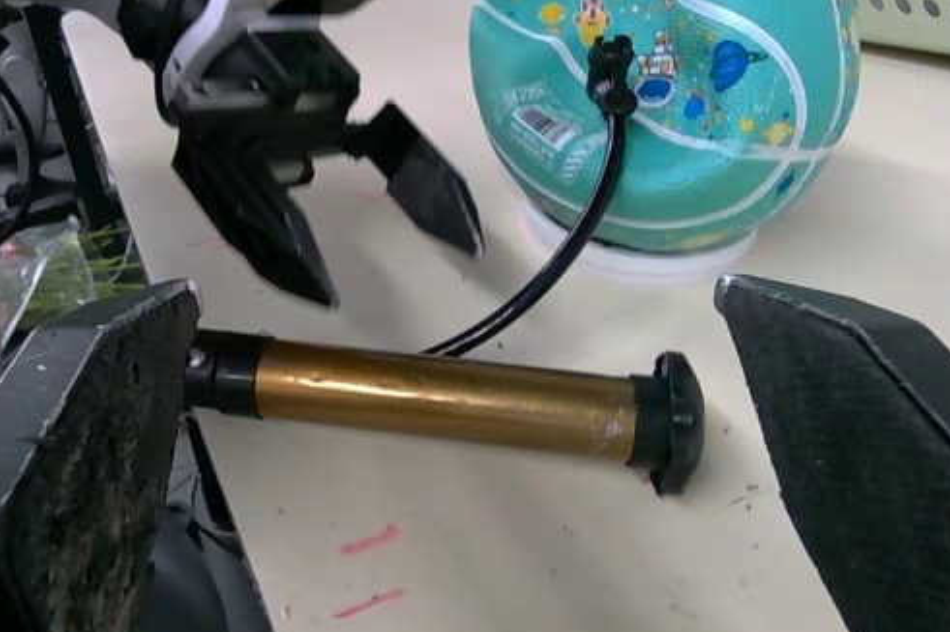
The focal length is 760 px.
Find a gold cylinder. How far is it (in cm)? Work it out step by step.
Pixel: (484, 402)
Edge pixels: (258, 375), (636, 421)
Size in pixels = sqrt((636 - 258)^2 + (421 - 375)^2) = 381 px
Real size ≈ 12.8 cm
Depth = focal length * real size / size in pixels = 760 * 12.8 / 381 = 25.5 cm
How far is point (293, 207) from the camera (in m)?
0.25
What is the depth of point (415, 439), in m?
0.28
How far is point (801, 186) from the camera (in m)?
0.31
